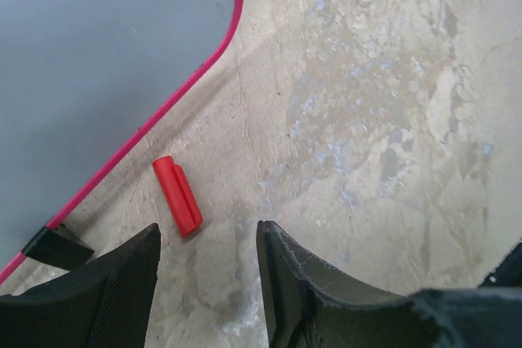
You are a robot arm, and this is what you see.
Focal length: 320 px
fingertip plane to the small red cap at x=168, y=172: 1 in.
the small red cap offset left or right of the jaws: Left 1 in.
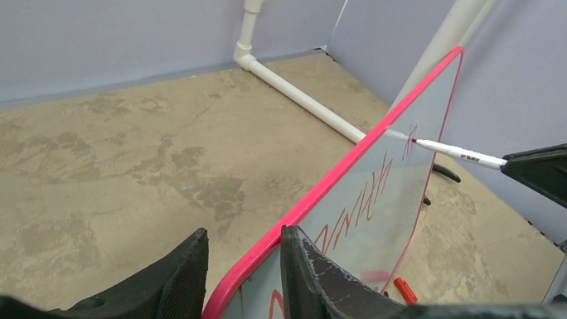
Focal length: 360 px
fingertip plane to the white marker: 5 in.
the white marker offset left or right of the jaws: Right 8 in.
